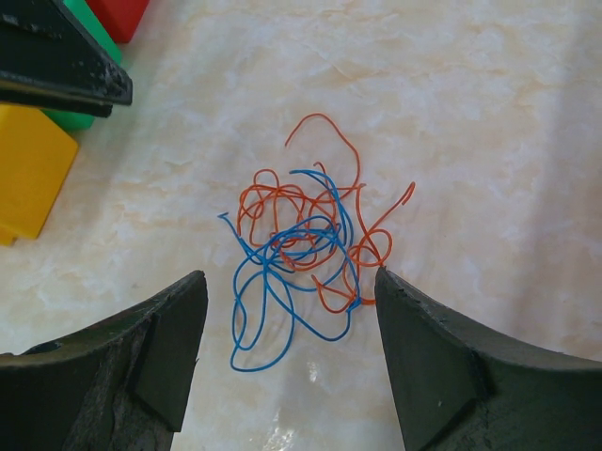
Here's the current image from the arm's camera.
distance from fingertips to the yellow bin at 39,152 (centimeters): 29
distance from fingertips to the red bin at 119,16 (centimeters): 40
